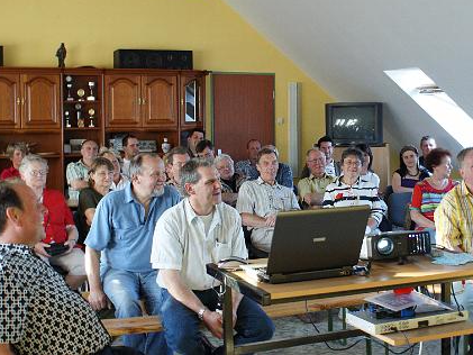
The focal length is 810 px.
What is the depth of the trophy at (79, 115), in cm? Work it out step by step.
Endpoints: (78, 103), (80, 127)
Real span ≈ 29.1 cm
Span in the image = √((80 - 78)² + (127 - 103)²) = 24 px
Distance from the camera = focal length × real span / span in the image = 810 × 29.1 / 24 = 982.1 cm
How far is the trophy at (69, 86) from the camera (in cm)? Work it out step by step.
Endpoints: (68, 75), (69, 101)
Real span ≈ 30.7 cm
Span in the image = √((69 - 68)² + (101 - 75)²) = 26 px
Distance from the camera = focal length × real span / span in the image = 810 × 30.7 / 26 = 956.4 cm
